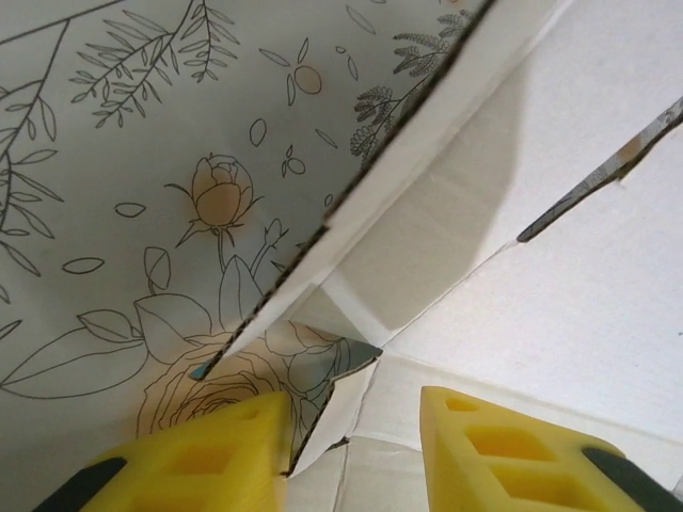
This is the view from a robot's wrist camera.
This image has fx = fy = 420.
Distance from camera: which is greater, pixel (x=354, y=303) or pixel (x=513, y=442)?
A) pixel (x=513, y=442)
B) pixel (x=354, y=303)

B

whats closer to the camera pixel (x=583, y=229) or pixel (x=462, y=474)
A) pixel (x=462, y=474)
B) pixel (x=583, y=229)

A

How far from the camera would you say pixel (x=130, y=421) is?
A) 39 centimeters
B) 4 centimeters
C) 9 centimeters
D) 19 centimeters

C

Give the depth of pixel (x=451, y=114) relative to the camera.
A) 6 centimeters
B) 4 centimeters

A

